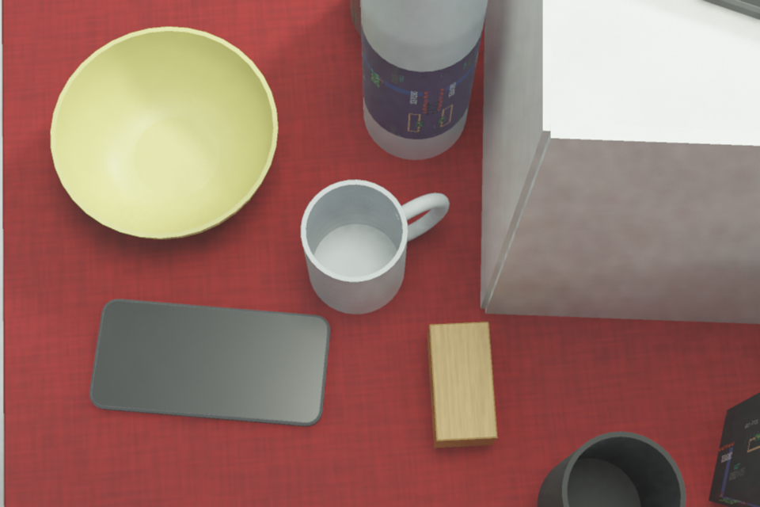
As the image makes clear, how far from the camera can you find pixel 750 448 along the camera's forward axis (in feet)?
2.39

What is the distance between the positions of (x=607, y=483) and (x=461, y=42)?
1.027 ft

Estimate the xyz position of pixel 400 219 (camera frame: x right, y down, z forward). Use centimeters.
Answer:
(1.3, -2.2, 77.0)

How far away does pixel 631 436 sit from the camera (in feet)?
2.29

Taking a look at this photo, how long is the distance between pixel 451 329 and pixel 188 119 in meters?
0.25

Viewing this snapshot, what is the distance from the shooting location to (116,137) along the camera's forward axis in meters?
0.86

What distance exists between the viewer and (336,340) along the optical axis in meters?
0.83

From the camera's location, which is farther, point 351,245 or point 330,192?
point 351,245

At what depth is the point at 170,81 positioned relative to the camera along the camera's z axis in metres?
0.87

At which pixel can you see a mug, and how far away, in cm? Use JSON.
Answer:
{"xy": [362, 242], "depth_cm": 84.5}

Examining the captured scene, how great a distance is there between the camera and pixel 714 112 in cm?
52.4

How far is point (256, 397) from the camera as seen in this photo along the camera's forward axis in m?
0.81

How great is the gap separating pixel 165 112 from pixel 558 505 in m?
0.40

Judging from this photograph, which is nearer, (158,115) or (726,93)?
(726,93)

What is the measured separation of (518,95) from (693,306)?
0.24 meters

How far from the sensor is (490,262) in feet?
2.52

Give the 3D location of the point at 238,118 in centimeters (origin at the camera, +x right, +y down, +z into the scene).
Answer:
(-10.2, -9.8, 86.1)

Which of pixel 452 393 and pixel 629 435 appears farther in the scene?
pixel 452 393

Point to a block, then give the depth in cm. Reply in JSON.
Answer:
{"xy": [461, 385], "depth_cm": 78.2}
